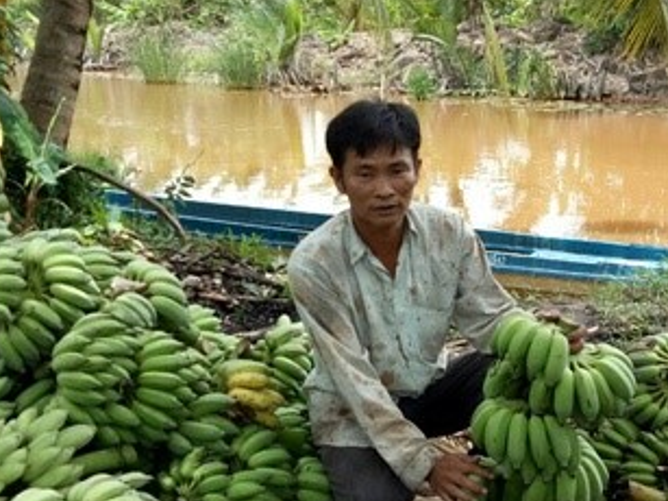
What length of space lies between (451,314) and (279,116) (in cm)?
1521

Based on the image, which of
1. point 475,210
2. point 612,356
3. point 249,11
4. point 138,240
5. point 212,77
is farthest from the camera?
point 212,77

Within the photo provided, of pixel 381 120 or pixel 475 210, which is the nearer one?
pixel 381 120

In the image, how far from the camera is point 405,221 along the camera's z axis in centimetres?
293

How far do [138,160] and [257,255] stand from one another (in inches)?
286

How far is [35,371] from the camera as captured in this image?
2.96 meters

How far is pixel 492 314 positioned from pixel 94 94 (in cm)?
2036

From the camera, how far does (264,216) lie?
24.4ft

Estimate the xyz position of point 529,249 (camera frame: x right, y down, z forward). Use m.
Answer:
(1.42, -0.01, 6.93)

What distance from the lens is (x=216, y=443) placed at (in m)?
2.98

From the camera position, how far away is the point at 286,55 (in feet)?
69.6

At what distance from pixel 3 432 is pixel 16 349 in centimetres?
27

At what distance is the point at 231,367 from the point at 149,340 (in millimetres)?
356

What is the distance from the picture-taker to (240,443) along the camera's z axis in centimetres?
303

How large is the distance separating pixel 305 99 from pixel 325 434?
18.3 metres

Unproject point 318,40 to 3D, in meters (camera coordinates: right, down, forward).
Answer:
(-0.33, -4.84, 22.67)

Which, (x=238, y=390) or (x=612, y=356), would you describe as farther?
(x=238, y=390)

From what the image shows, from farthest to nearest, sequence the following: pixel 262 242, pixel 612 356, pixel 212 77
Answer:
pixel 212 77 → pixel 262 242 → pixel 612 356

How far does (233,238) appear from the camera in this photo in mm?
7065

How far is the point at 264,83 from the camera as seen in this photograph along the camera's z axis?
71.9 ft

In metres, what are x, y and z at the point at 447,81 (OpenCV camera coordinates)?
(2.44, -3.60, 20.79)

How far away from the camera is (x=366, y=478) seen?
285 centimetres
